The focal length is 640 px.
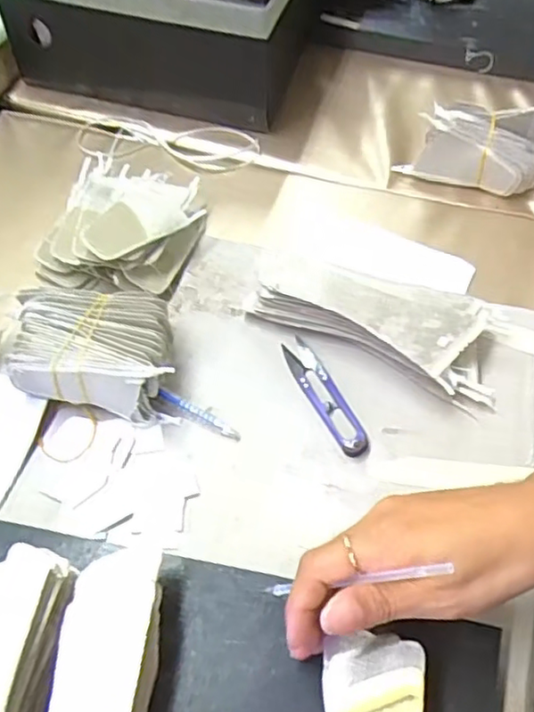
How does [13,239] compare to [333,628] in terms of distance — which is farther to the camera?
[13,239]

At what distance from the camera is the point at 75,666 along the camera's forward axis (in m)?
0.31

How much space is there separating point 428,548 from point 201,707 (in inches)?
5.86

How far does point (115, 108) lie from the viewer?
61.9 centimetres

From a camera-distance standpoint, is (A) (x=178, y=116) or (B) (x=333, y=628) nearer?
(B) (x=333, y=628)

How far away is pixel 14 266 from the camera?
1.730ft

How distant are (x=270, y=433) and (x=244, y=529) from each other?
6.8cm

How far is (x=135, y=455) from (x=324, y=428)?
12.6cm

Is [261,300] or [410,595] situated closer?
[410,595]

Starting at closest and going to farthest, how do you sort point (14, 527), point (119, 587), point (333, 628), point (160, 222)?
point (333, 628) < point (119, 587) < point (14, 527) < point (160, 222)

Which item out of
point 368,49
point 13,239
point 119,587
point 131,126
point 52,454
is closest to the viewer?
point 119,587

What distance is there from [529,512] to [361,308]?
19.5 centimetres

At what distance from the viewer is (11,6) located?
1.888 feet

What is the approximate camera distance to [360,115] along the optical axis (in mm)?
623

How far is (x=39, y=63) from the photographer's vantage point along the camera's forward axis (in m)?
0.61

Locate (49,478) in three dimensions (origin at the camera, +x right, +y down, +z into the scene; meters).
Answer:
(-0.137, 0.079, 0.415)

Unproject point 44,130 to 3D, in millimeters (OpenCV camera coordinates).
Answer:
(-202, -205, 610)

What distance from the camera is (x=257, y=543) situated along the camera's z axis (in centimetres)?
39.4

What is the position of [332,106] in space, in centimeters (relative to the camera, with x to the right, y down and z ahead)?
(6.4, -24.3, 63.3)

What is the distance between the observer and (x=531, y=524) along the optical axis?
0.28 meters

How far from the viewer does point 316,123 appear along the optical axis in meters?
0.62

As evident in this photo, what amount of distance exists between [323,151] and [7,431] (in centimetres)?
36.2

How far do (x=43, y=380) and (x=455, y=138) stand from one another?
37.4 cm
